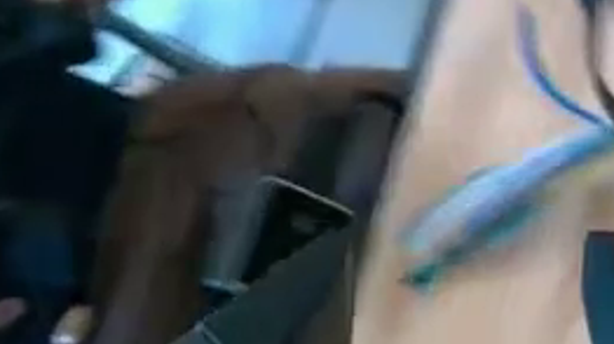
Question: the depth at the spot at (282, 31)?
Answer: That's 2378 millimeters.

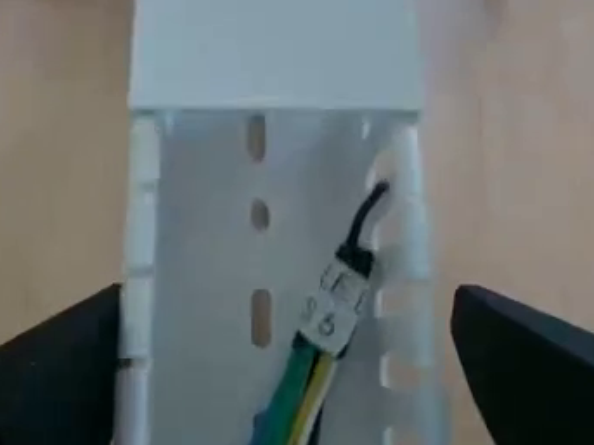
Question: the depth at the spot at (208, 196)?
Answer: That's 137 millimeters.

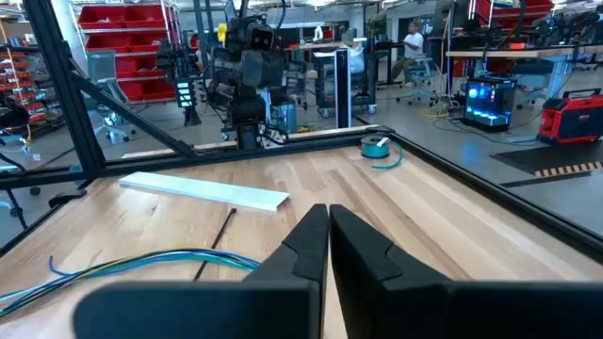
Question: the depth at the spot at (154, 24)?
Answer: That's 3468 millimeters.

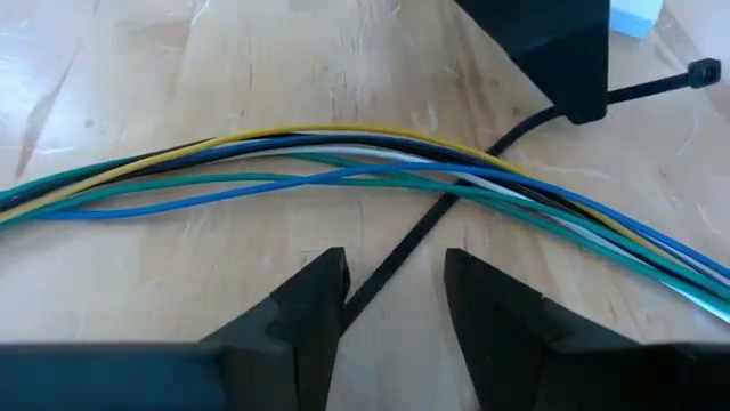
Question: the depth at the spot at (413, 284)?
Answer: That's 107 millimeters.

